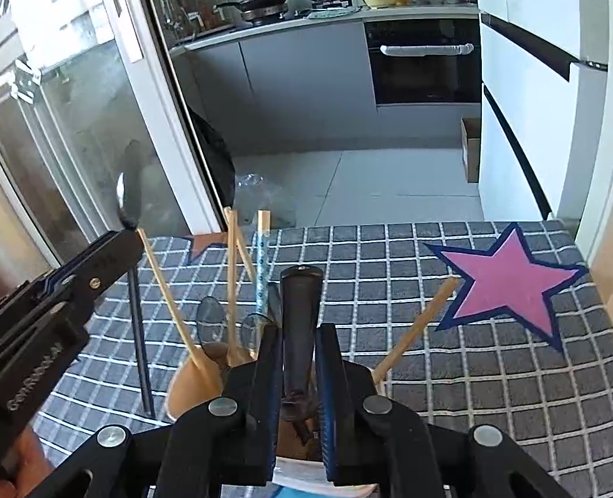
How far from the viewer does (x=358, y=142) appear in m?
1.970

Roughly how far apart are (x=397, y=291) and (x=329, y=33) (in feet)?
5.241

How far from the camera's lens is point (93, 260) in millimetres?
154

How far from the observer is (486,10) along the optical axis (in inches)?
34.00

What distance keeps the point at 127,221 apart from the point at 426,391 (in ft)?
1.055

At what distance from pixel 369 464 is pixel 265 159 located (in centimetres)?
216.2

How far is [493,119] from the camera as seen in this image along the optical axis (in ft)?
3.392

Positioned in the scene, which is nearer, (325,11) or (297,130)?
(325,11)

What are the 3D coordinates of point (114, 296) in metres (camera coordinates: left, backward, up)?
(0.333, -0.565, -0.084)

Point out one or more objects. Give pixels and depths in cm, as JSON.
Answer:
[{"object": "black-handled utensil", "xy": [299, 308], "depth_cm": 12.6}, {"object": "pink star", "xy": [511, 279], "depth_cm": 43.1}, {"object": "holder", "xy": [186, 391], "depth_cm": 26.2}, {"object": "grey checked cloth", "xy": [482, 402], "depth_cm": 31.8}, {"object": "spoon", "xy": [127, 202], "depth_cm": 17.9}]

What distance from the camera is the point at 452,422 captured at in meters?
0.311

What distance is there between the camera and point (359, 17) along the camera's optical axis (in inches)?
59.13

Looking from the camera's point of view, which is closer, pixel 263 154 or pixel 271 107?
pixel 271 107

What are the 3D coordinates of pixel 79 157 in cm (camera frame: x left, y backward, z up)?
(47.6, -63.9, 19.2)

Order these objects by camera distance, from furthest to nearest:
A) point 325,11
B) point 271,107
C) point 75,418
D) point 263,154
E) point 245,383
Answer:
point 263,154 > point 271,107 > point 325,11 > point 75,418 > point 245,383

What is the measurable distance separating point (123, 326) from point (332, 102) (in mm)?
1673

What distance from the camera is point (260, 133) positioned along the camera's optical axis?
2.073 m

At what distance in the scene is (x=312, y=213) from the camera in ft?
5.326
